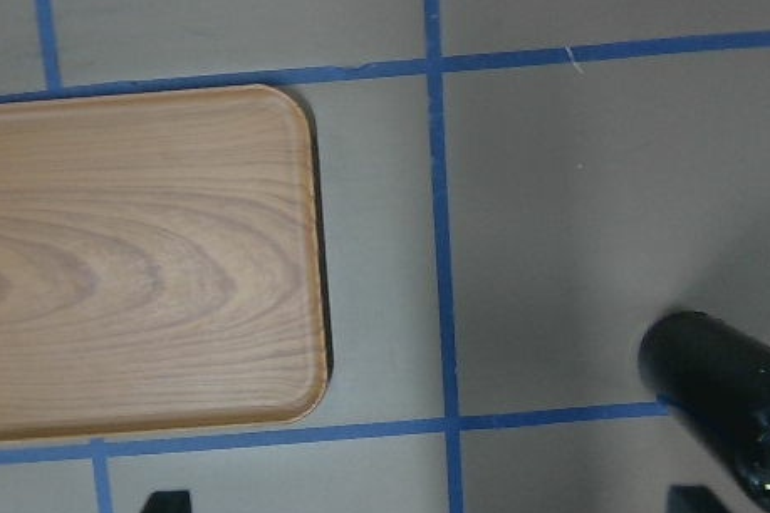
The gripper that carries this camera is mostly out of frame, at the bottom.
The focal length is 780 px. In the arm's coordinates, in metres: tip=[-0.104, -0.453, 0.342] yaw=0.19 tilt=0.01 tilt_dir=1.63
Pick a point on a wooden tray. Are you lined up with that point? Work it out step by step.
Wooden tray: pixel (88, 267)
Spot straight below the gripper: (385, 262)
Gap right in the picture ~ -0.197 m
Gap up in the picture ~ 0.000 m
Picture right, in the arm's axes = (cos(yaw), sin(yaw)) = (cos(0.19), sin(0.19)) = (0.982, 0.189)
Picture up, in the arm's axes = (-sin(yaw), cos(yaw)) = (-0.189, 0.982)
Move = gap right * picture right + gap up * picture up = -0.197 * (0.982, 0.189) + 0.000 * (-0.189, 0.982) = (-0.193, -0.037) m
New position = tip + move = (-0.104, -0.453) + (-0.193, -0.037) = (-0.297, -0.490) m
Length of the move = sqrt((-0.193)**2 + (-0.037)**2) = 0.197 m
Lined up (within 0.02 m)? 0.197 >= 0.02, so no
